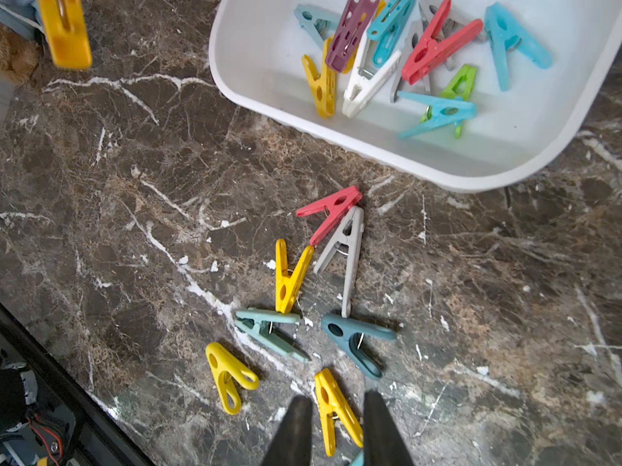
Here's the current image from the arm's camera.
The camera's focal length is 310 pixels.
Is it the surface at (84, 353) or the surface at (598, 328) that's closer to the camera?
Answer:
The surface at (598, 328).
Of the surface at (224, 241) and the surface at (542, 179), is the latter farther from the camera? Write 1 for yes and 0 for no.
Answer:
0
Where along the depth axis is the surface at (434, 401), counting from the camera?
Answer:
21 cm.
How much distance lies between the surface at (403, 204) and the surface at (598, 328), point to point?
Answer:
14 cm.
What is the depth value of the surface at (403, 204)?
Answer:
23 cm.
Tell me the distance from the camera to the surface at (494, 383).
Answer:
19 cm.
